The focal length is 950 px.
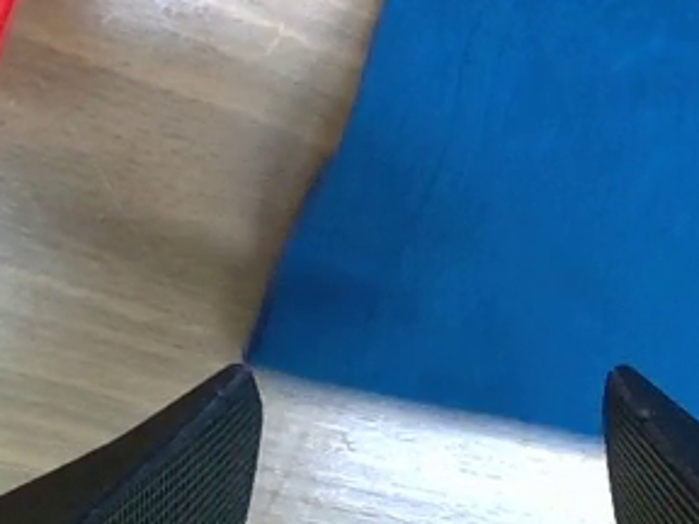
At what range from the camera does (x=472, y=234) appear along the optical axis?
0.196 meters

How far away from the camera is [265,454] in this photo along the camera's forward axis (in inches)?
7.75

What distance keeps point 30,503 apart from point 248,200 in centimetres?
9.7

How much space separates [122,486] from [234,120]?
3.83 inches

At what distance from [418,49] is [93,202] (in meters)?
0.068

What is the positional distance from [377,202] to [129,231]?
4.7 cm

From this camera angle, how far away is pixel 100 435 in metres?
0.189

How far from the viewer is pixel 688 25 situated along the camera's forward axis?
197mm

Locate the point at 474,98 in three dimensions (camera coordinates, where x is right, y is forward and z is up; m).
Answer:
(0.025, 0.191, 0.033)

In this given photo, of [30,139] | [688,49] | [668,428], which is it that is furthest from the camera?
[688,49]

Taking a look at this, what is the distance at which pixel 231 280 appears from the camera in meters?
0.189

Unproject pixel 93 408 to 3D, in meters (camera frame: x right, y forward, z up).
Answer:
(-0.048, 0.188, -0.028)

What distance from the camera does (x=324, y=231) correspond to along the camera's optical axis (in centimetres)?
19.1

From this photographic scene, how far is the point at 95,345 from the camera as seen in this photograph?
18.6 centimetres

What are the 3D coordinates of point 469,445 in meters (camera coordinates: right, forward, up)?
(0.027, 0.206, -0.040)

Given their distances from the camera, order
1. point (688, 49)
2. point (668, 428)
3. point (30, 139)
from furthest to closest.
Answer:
point (688, 49)
point (30, 139)
point (668, 428)

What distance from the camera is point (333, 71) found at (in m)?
0.185

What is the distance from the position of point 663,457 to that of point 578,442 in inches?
4.53

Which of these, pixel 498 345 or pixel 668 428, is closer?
pixel 668 428

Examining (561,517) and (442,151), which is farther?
(561,517)

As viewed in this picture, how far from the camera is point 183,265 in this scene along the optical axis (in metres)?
0.186

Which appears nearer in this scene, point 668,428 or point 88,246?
point 668,428

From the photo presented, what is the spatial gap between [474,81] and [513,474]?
0.286 feet
